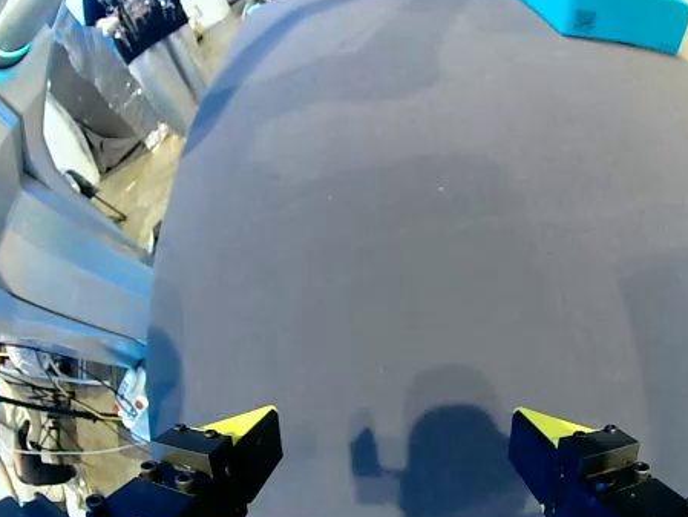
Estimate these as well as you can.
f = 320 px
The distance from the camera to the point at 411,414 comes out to 8.6 in.
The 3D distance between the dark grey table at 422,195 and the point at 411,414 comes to 7.6 in.
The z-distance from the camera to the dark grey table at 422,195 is 11.4 in.
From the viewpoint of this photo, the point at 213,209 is 14.8 in away.
